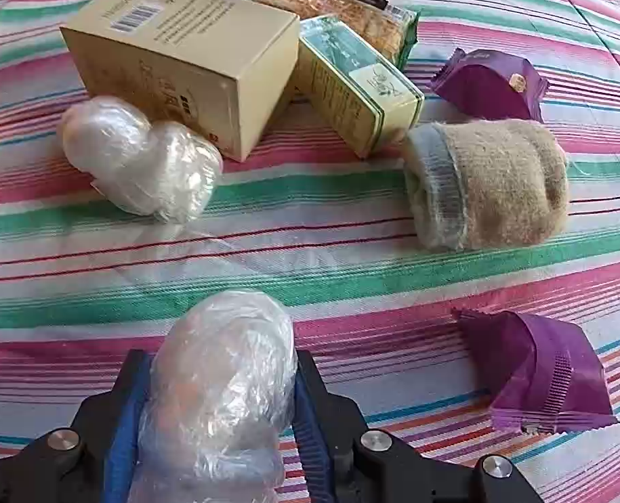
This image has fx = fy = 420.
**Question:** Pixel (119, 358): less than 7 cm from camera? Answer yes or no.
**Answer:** No.

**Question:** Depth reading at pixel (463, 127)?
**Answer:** I'd estimate 15.3 cm.

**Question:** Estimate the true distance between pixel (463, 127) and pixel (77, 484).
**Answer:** It's about 16.7 cm.

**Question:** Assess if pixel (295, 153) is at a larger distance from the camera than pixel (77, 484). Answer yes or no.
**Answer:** Yes.

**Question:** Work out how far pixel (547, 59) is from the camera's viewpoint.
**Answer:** I'd say 24.5 cm.

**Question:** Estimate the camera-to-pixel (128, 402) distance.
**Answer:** That's 8.4 cm.

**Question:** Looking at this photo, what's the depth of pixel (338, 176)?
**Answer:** 18.0 cm.

